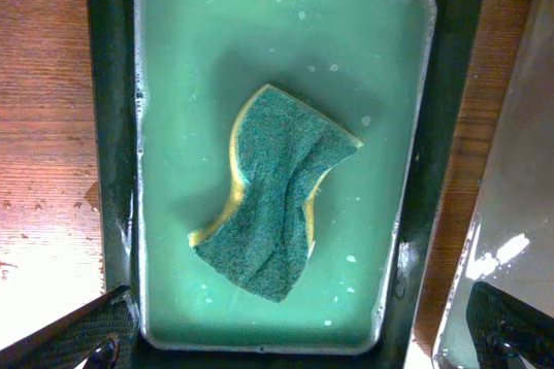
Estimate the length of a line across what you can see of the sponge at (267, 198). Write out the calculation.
Real size ~ 11.8 cm
Edges: (229, 281), (310, 107)
Size in pixels = sqrt((310 - 229)**2 + (281 - 107)**2) = 192 px
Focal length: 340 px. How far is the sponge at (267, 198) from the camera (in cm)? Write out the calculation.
Depth = focal length * real size / size in pixels = 340 * 11.8 / 192 = 20.9 cm
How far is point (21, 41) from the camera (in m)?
0.194
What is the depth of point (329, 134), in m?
0.200
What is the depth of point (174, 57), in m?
0.198
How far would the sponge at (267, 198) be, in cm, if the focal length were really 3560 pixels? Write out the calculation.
Depth = focal length * real size / size in pixels = 3560 * 11.8 / 192 = 218.8 cm
